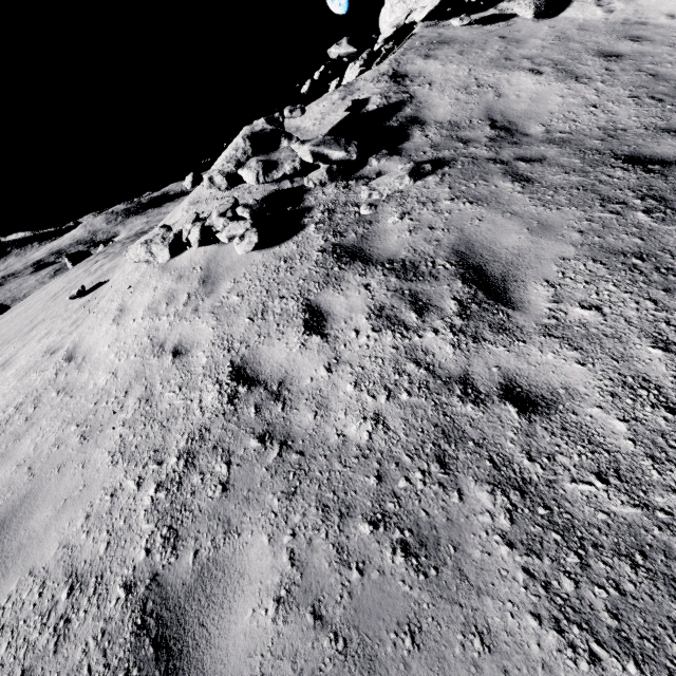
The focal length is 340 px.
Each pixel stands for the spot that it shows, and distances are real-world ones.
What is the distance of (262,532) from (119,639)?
1.15 meters

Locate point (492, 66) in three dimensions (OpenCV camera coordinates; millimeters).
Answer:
(3407, -5988, 7441)

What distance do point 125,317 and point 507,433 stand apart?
6112 millimetres

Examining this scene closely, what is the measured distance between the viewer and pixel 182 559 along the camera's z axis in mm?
2625

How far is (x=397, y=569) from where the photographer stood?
2184 millimetres

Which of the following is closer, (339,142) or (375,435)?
(375,435)

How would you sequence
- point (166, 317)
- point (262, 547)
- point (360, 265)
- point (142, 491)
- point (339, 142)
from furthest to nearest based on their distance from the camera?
point (339, 142), point (166, 317), point (360, 265), point (142, 491), point (262, 547)

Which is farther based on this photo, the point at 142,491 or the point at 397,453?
the point at 142,491

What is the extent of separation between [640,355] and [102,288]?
11440mm

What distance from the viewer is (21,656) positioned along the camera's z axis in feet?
8.18

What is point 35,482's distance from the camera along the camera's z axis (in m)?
3.88

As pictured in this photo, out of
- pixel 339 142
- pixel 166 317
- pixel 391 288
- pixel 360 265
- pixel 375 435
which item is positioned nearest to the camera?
pixel 375 435

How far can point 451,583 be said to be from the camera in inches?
81.1

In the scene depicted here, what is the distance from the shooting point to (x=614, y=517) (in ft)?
6.89

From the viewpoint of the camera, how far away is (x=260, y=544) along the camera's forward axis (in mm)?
2520

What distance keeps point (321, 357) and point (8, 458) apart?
4.39m

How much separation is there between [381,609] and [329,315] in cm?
281

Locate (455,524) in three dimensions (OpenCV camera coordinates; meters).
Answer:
(0.80, 1.26, 2.29)

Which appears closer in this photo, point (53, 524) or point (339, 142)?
point (53, 524)

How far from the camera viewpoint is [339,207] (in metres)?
5.61

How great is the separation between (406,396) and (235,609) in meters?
2.01

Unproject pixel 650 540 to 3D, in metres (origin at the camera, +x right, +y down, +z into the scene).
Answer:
(1.83, 1.18, 1.98)

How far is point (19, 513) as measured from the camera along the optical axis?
11.8 feet
